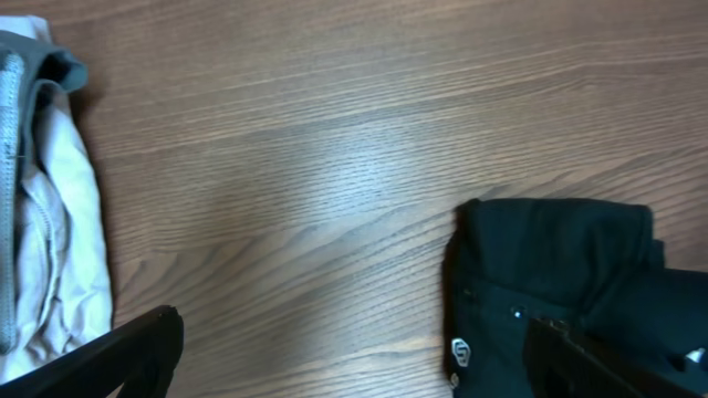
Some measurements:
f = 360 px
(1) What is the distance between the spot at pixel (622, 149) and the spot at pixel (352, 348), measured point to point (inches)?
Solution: 13.3 inches.
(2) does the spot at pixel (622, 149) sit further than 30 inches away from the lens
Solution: No.
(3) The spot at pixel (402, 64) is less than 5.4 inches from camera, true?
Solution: No.
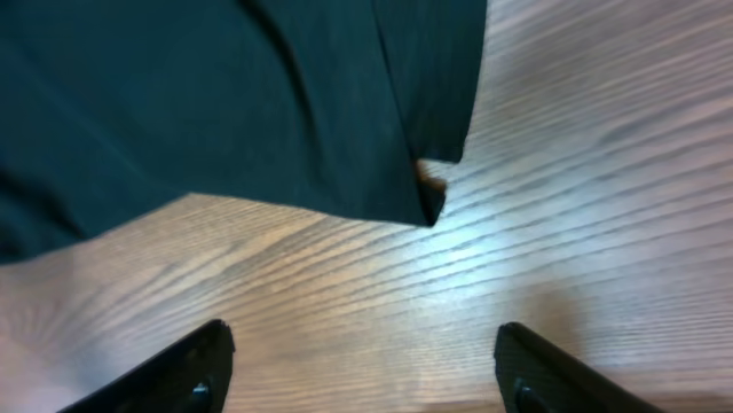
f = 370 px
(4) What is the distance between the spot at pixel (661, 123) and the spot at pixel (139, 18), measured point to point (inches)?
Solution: 10.1 inches.
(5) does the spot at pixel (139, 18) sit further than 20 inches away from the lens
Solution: No.
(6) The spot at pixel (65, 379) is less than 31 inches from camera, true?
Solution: Yes.
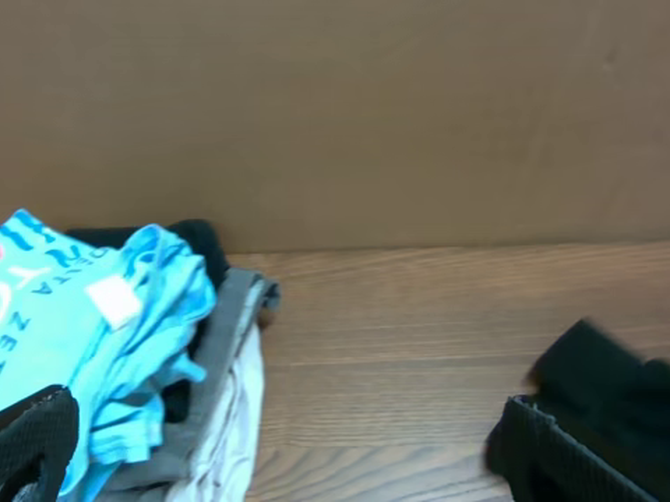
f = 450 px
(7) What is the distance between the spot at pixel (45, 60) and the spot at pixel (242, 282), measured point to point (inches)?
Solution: 10.6 inches.
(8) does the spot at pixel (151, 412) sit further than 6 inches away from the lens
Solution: Yes.
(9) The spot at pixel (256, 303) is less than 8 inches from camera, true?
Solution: No.
